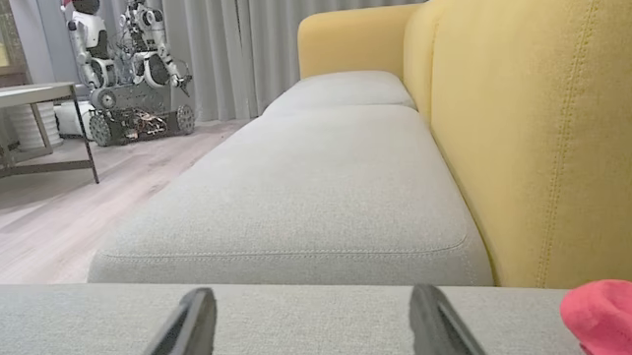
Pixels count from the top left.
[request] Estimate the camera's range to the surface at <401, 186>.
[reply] 0.76 meters.
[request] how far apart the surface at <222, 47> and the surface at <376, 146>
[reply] 3.09 meters.
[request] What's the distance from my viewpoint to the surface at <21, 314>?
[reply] 0.43 meters.
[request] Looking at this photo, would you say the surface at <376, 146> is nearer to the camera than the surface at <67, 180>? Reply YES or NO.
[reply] YES.
